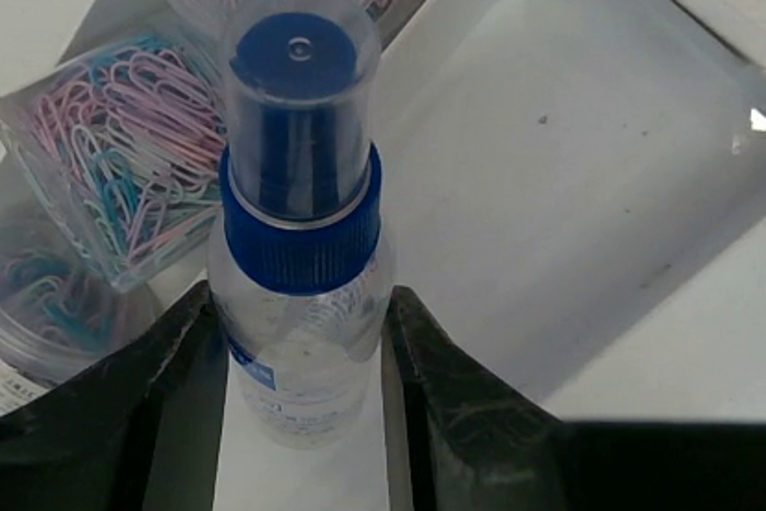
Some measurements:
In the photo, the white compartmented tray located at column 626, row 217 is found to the right of the gripper.
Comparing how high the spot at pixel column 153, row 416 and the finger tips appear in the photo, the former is lower.
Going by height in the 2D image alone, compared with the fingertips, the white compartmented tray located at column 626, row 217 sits higher.
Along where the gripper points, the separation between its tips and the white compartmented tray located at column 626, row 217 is 1.2 inches.
